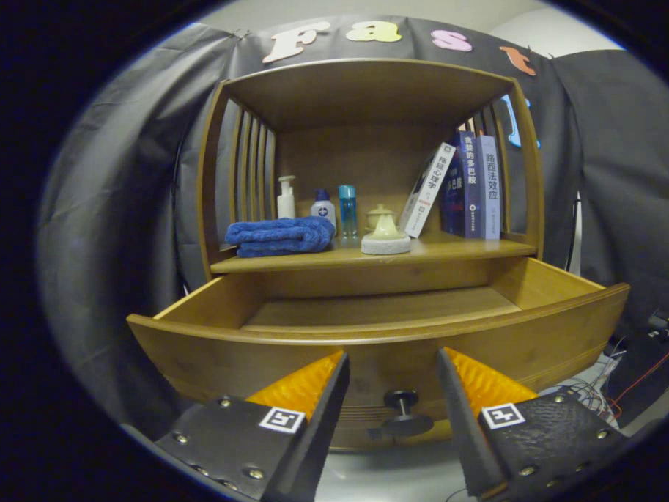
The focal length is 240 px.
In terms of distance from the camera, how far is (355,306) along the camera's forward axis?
16.29 inches

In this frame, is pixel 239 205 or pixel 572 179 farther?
pixel 572 179

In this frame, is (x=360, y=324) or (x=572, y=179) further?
(x=572, y=179)

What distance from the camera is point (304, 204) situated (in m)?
0.674

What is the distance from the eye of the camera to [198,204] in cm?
32.7

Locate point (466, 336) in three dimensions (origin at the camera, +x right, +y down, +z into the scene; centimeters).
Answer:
(8.0, 6.2, 12.5)

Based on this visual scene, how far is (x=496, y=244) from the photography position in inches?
13.60

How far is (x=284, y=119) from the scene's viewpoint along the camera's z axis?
545mm

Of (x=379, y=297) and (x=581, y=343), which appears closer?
(x=581, y=343)

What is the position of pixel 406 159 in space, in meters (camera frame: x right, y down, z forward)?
(0.190, -0.305, 0.620)

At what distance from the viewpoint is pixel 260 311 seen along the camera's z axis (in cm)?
43.1

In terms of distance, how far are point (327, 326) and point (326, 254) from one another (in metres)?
0.128

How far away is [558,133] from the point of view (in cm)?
54.1

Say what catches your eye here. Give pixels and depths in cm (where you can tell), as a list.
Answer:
- cream lidded pot [375, 219]
- folded blue towel [280, 236]: 37.7 cm
- white pump bottle [286, 198]: 59.0 cm
- wooden drawer [564, 333]: 11.6 cm

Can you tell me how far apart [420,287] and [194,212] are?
2.366 feet

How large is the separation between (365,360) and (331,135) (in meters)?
0.679

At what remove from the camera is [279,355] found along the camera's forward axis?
0.145 metres

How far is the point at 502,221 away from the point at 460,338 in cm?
39.7
